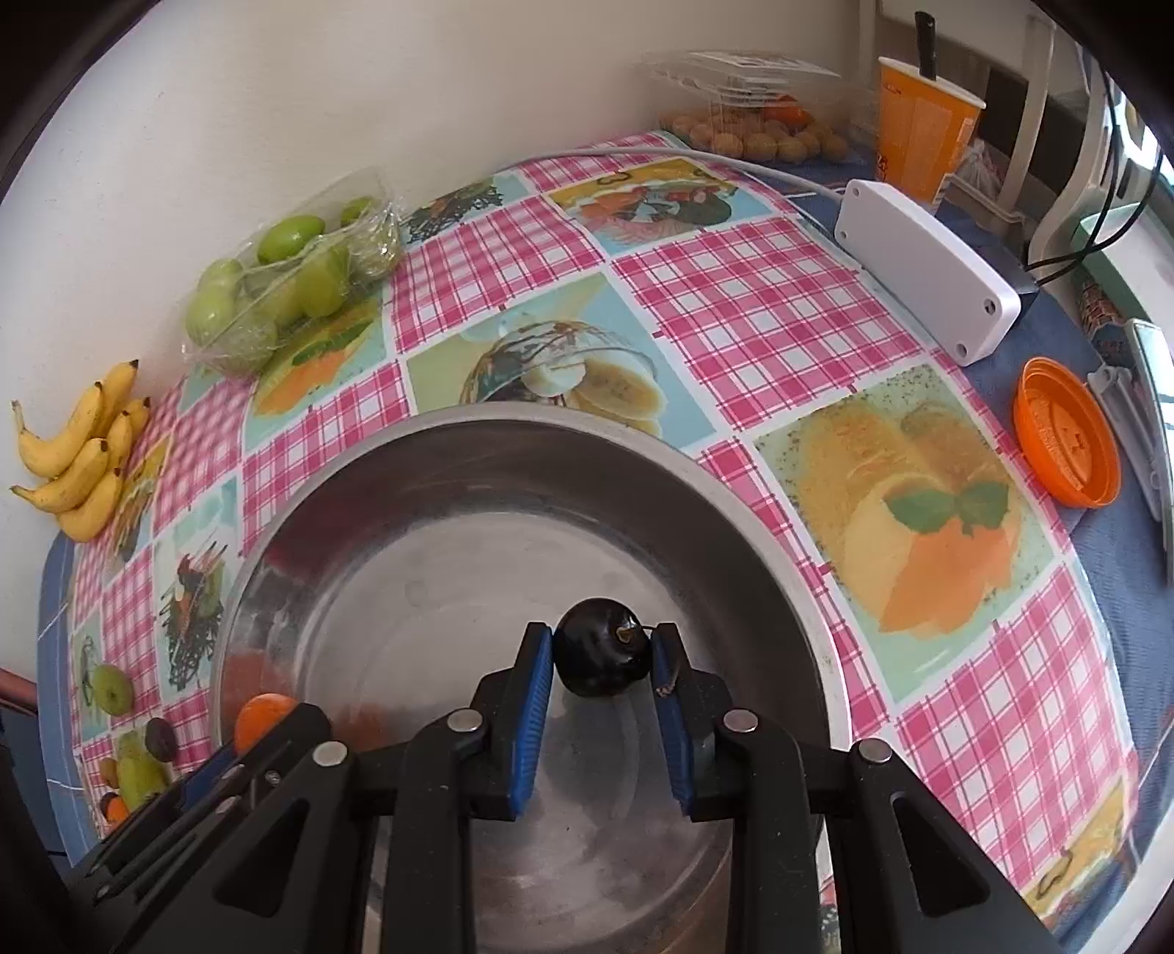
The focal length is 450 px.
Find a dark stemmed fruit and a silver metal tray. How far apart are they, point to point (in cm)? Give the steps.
Dark stemmed fruit: pixel (601, 643), depth ≈ 11.3 cm
Silver metal tray: pixel (401, 577), depth ≈ 17.0 cm
Gap across the image ≈ 8.0 cm
Depth gap = 17.0 - 11.3 = 5.7 cm
Straight-line distance = sqrt(gap across the image^2 + depth gap^2) = sqrt(8.0^2 + 5.7^2) = 9.8 cm
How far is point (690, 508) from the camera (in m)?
0.135
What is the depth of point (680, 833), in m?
0.121
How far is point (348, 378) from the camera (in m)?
0.221
